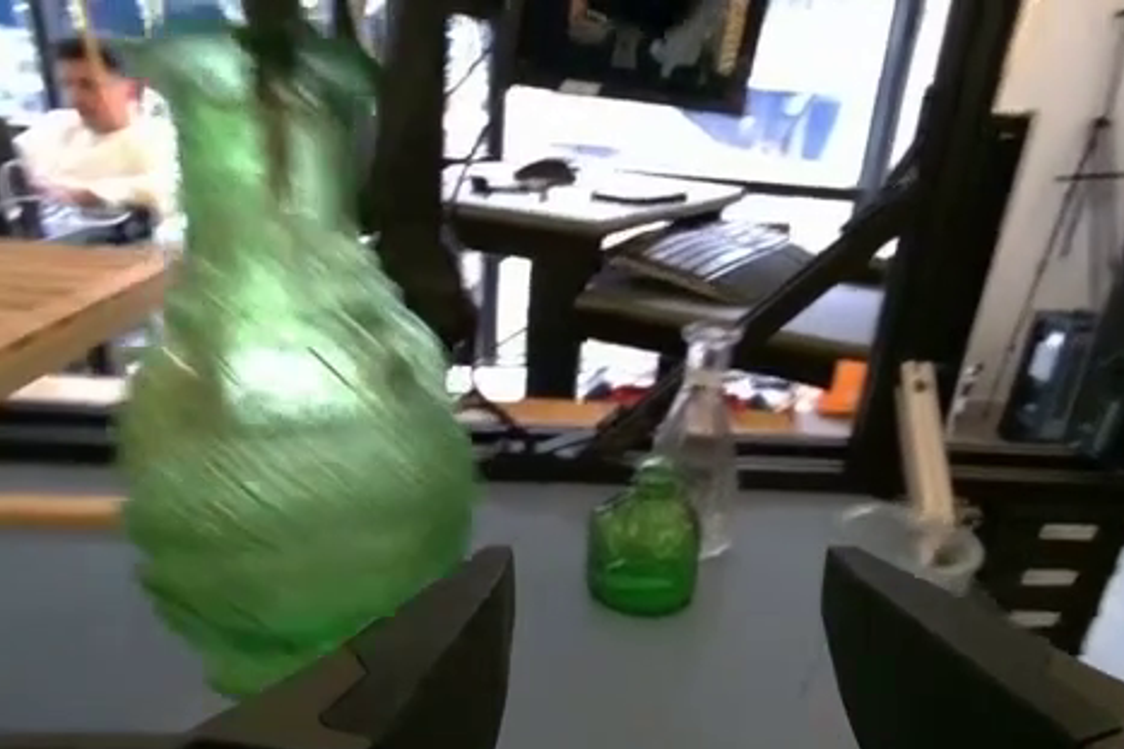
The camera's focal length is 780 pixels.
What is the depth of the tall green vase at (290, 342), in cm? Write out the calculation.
Physical span ≈ 5.9 cm
Edge pixels: (134, 383), (407, 312)
Span in pixels = √((407 - 134)² + (383 - 312)²) = 282 px
Distance = focal length × physical span / span in pixels = 780 × 5.9 / 282 = 16.3 cm
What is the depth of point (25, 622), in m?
0.386
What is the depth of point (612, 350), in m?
0.949
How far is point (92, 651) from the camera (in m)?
0.372
